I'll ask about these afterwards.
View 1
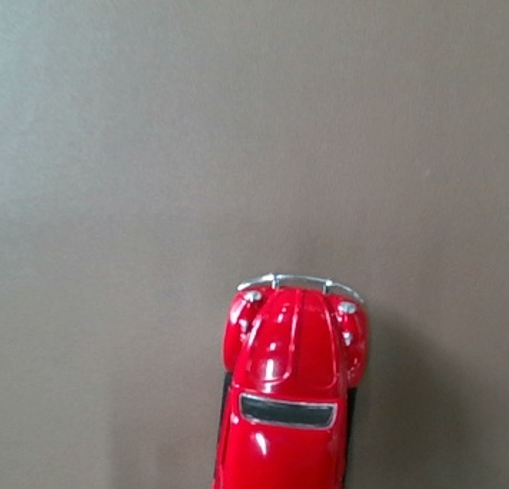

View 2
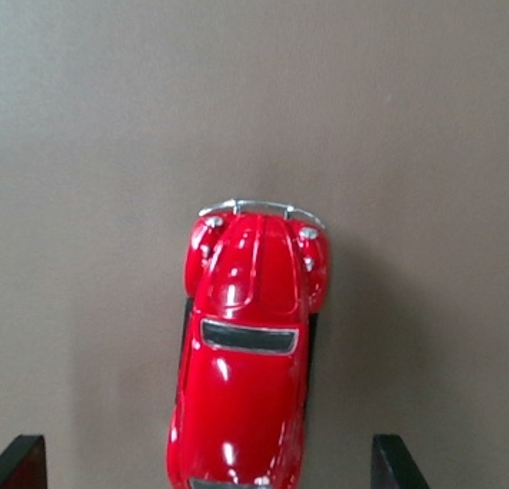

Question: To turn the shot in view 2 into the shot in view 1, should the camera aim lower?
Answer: No.

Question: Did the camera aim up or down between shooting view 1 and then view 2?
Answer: Down.

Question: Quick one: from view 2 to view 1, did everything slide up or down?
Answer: Down.

